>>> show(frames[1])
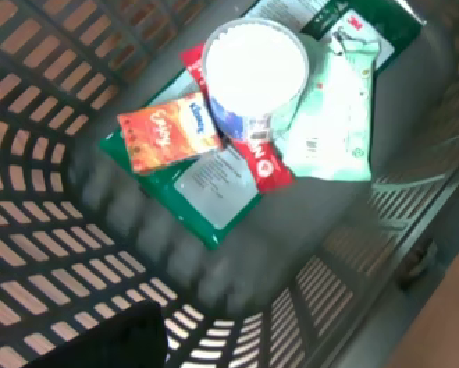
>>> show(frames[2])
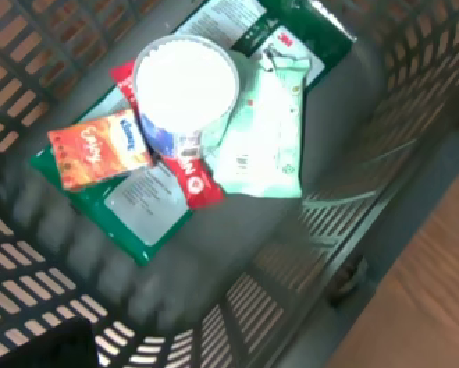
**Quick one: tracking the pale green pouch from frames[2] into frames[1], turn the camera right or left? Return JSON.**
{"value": "right"}

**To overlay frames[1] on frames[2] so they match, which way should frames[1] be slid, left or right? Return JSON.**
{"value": "left"}

